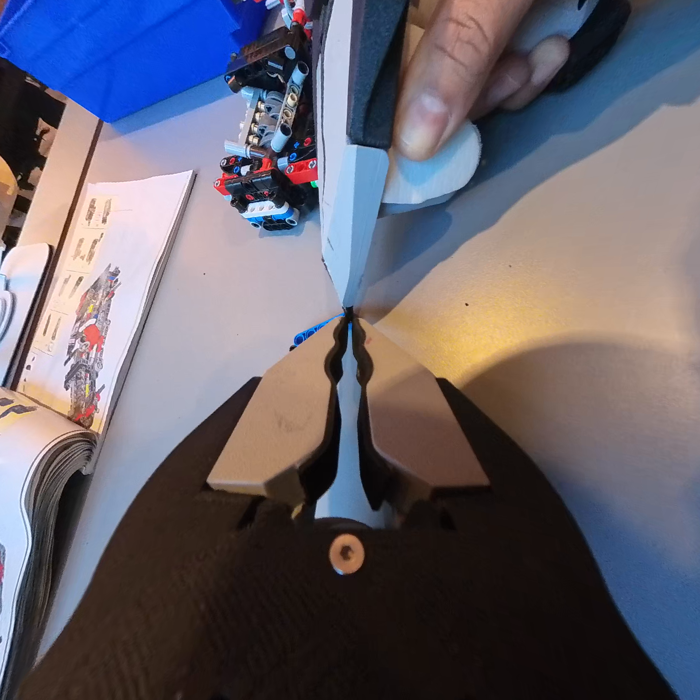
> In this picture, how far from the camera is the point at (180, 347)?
~22.3cm.
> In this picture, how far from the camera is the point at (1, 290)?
~41.1cm.
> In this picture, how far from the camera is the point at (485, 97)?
~12.4cm.
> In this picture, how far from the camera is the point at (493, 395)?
~12.4cm.
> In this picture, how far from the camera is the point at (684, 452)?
~9.6cm.
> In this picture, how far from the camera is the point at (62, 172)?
~42.8cm.
